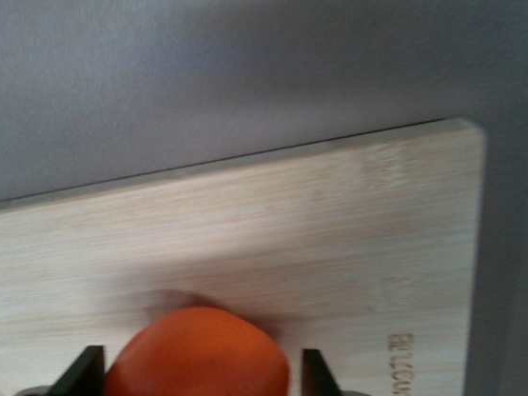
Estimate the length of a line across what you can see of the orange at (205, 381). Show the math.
Physical size ≈ 6.5 cm
Edges: (105, 381), (287, 381)
Apparent size = 287 - 105 = 182 px
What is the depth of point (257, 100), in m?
0.133
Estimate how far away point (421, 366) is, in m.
0.165
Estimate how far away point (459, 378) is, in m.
0.166
